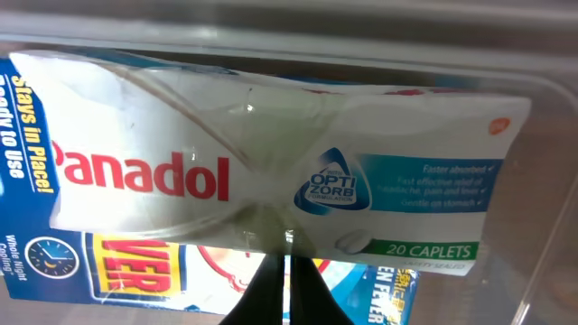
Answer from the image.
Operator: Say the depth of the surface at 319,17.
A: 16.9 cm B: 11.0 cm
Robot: B
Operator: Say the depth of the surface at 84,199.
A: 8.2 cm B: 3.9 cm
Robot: A
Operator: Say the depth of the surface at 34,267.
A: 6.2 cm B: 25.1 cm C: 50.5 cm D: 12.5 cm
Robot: D
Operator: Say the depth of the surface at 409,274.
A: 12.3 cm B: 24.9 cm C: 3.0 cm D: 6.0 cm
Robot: A
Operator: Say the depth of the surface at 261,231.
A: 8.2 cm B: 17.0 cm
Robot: A
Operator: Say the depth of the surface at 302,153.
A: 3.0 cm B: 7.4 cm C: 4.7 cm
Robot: B
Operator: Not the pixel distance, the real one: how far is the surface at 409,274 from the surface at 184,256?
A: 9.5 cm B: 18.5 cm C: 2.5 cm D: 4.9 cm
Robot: A
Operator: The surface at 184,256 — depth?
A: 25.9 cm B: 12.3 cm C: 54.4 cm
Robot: B
